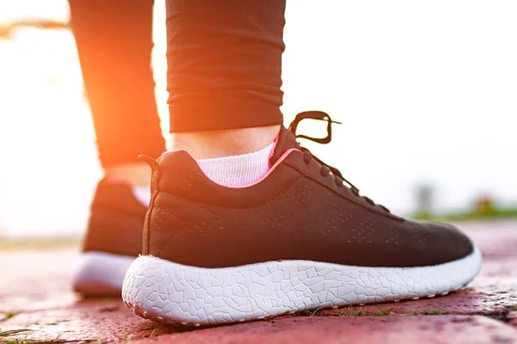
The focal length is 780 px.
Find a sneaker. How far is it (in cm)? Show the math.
Location: (283, 243)
Edge pixels: (143, 243), (476, 248)
Size in pixels = √((476 − 143)² + (248 − 243)²) = 333 px
True size ≈ 25.7 cm
Depth = focal length × true size / size in pixels = 780 × 25.7 / 333 = 60.2 cm
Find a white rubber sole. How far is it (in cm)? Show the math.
Location: (277, 286)
Edge pixels: (122, 297), (476, 273)
Size in pixels = √((476 − 122)² + (297 − 273)²) = 355 px
True size ≈ 26.7 cm
Depth = focal length × true size / size in pixels = 780 × 26.7 / 355 = 58.7 cm
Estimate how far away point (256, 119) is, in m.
0.599
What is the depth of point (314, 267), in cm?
61.6
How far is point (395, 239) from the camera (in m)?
0.656
